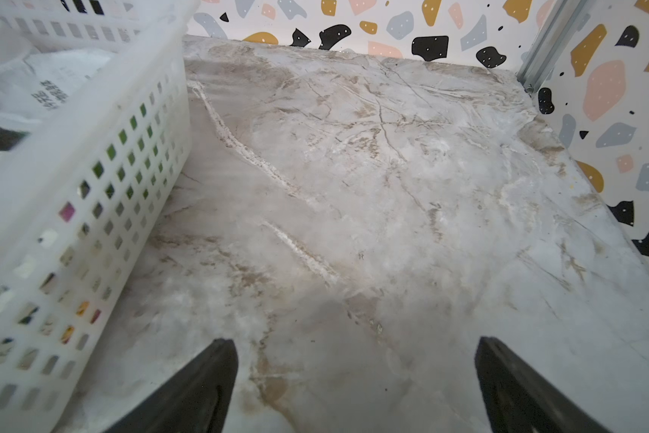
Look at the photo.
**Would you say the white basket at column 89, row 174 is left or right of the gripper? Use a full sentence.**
To center on the white basket at column 89, row 174, the arm must translate left.

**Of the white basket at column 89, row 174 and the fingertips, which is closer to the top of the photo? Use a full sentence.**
The white basket at column 89, row 174 is nearer the top of the photo than the fingertips.

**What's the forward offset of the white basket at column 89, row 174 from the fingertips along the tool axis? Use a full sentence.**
The forward offset of the white basket at column 89, row 174 from the gripper's fingertips along the tool axis is 1.2 inches.

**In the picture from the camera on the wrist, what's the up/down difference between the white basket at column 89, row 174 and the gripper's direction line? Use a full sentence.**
The up/down offset of the white basket at column 89, row 174 from the tool axis, in the tool frame, is 2.1 inches up.

